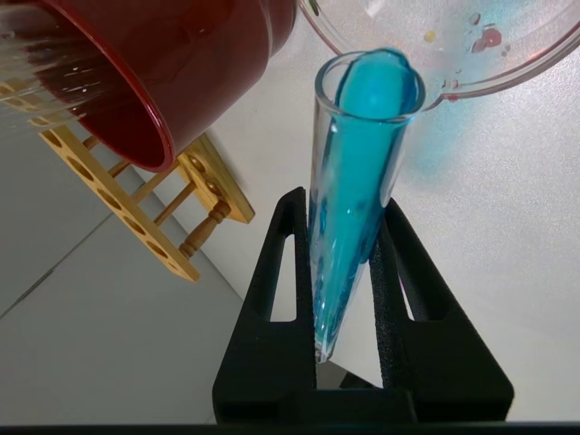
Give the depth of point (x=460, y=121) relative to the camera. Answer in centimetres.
roughly 16.9 centimetres
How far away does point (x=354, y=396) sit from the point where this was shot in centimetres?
roughly 6.2 centimetres
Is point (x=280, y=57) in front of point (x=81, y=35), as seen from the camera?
nope
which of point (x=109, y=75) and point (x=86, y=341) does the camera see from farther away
point (x=86, y=341)
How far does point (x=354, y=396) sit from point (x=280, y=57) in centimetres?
roughly 18.3 centimetres
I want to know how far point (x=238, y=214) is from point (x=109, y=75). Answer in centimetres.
roughly 22.1 centimetres
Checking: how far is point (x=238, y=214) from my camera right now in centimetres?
roughly 37.5 centimetres
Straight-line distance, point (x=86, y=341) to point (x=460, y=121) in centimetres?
roughly 53.2 centimetres
